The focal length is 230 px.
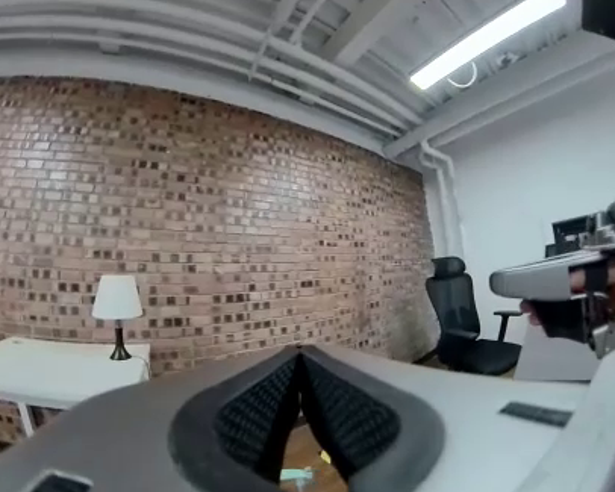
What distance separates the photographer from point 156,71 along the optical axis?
42.54 inches

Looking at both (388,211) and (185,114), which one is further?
(388,211)

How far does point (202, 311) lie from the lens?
1146mm

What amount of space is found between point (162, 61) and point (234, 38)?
1.712ft

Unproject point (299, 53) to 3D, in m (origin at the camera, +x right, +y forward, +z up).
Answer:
(-0.029, 1.165, 1.202)

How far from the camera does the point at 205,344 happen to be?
1125mm

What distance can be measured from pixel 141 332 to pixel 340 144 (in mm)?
2010

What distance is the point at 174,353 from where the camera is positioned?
40.54 inches

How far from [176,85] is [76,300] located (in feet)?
4.65

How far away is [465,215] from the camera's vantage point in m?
2.17

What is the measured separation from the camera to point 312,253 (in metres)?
1.60

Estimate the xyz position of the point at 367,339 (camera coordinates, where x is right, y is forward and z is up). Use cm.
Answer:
(49.3, 178.7, -76.5)

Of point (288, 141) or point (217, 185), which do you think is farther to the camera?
point (288, 141)

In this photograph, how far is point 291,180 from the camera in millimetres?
1581

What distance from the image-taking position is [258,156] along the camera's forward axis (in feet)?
4.78

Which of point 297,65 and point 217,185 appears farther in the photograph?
point 297,65

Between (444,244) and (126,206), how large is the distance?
2.95 meters

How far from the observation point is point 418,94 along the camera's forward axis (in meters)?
1.97

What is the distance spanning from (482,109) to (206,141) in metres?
2.23

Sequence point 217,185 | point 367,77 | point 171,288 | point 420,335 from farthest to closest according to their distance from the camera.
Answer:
point 420,335 > point 367,77 > point 217,185 > point 171,288

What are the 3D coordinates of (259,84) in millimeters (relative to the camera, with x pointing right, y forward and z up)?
(-353, 1520, 1268)

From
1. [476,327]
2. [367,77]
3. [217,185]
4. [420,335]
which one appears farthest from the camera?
[420,335]

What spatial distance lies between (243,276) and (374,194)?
4.711 ft
